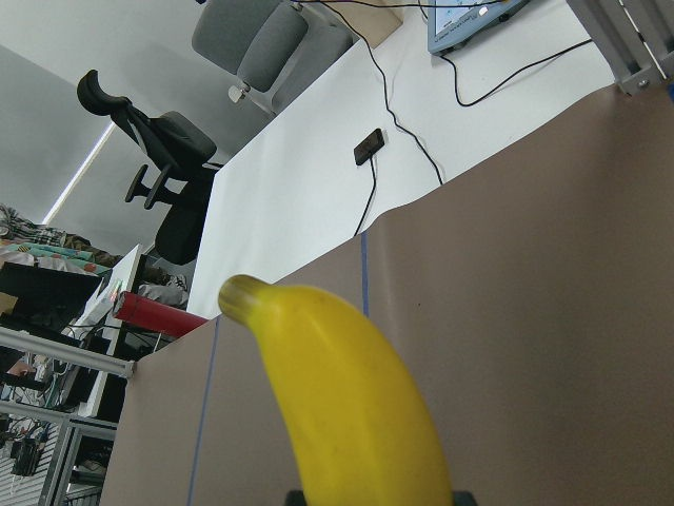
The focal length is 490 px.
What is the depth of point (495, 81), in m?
0.785
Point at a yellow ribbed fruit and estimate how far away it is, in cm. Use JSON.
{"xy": [359, 424], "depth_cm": 12.2}
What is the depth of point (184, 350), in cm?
101.7
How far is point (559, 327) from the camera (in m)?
0.438
